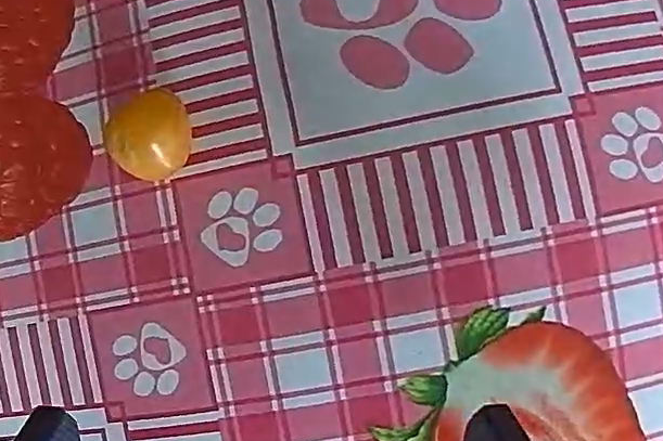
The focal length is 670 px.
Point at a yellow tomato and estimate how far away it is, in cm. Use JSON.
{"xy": [148, 133], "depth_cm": 14.8}
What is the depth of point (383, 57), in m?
0.15
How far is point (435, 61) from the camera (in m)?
0.15
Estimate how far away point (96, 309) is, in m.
0.17
